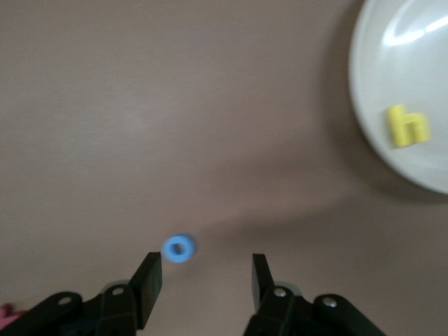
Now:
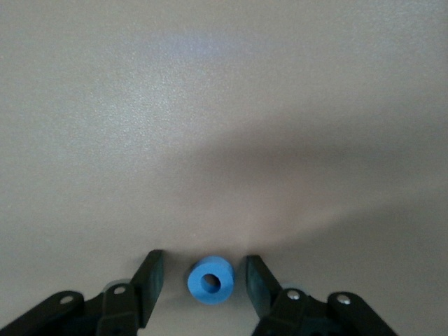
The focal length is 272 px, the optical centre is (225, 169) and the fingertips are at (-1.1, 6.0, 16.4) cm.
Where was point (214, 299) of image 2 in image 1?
[180, 258]
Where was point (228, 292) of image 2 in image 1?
[190, 255]
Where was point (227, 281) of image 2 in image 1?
[188, 247]
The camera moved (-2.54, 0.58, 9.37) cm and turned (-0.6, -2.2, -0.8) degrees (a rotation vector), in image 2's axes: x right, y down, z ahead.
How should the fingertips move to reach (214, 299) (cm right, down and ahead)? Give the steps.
In image 1: (180, 258)
Lens distortion: small
Without the rotation = (180, 258) rotated by (0.6, 2.2, 0.8) degrees = (190, 254)
Disparity in y = 254 - 299 = -45 px
Pixels from centre = 254 - 169 = 85 px
Depth = (focal length * move down - pixels from centre * move ahead) / disparity = (272 * 0.58 - 85 * 9.37) / (-45) = (157.76 - 796.45) / (-45) = -638.69 / (-45) = 14.2 cm
Right of the camera = (x - centre x) * depth / focal length = (214 - 225) * 14.2 / 272 = -0.6 cm
Down from the camera = (y - centre y) * depth / focal length = (299 - 169) * 14.2 / 272 = 6.8 cm
From the fingertips = (right, down, depth) - fingertips = (-0.6, 6.8, 14.2) - (-1.1, 6.0, 16.4) = (0.5, 0.8, -2.2) cm
Would closing now pinch that exact spot? yes
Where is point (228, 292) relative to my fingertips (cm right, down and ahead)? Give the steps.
In image 1: (190, 255)
Lens distortion: small
Without the rotation = (190, 255) rotated by (0.6, 2.2, 0.8) degrees = (199, 251)
Disparity in y = 251 - 292 = -41 px
Pixels from centre = 251 - 169 = 82 px
Depth = (focal length * move down - pixels from centre * move ahead) / disparity = (272 * 0.58 - 82 * 9.37) / (-41) = (157.76 - 768.34) / (-41) = -610.58 / (-41) = 14.9 cm
Right of the camera = (x - centre x) * depth / focal length = (228 - 225) * 14.9 / 272 = 0.2 cm
Down from the camera = (y - centre y) * depth / focal length = (292 - 169) * 14.9 / 272 = 6.7 cm
From the fingertips = (right, down, depth) - fingertips = (0.2, 6.7, 14.9) - (-1.1, 6.0, 16.4) = (1.3, 0.7, -1.5) cm
Would closing now pinch that exact spot? yes
